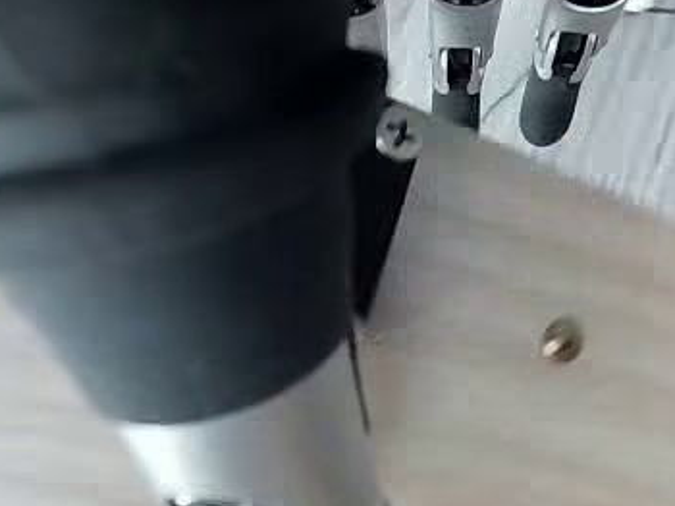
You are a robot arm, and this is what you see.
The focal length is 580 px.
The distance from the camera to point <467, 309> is 10.1 cm.
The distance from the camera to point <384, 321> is 10.0 cm.
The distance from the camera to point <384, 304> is 9.9 cm.
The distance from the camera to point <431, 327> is 10.1 cm.
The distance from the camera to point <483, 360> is 10.2 cm.
